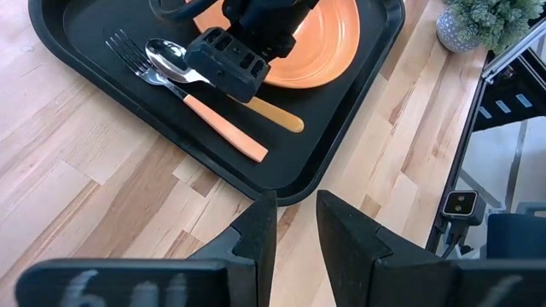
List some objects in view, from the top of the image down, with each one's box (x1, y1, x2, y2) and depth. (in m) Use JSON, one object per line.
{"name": "black tray", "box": [29, 0, 404, 206], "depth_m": 0.283}
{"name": "orange plate", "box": [195, 0, 360, 89], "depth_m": 0.405}
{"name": "potted green plant", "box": [437, 0, 545, 54], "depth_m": 0.444}
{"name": "small black camera", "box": [442, 191, 486, 226], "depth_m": 0.411}

